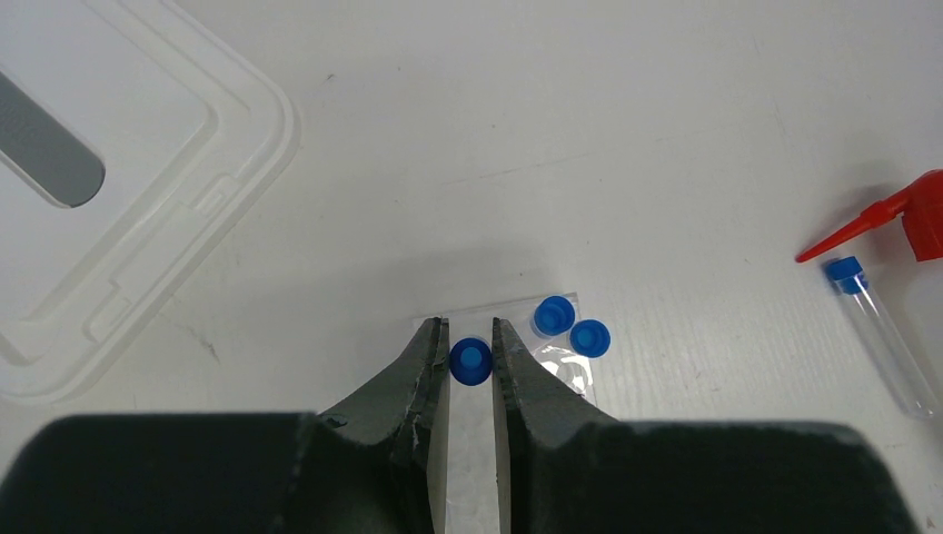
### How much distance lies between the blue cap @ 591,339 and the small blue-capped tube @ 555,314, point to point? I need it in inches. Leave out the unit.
0.6

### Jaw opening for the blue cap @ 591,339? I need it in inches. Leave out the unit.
0.5

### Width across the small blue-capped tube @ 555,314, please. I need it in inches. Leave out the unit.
0.5

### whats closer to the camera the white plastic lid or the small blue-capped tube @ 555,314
small blue-capped tube

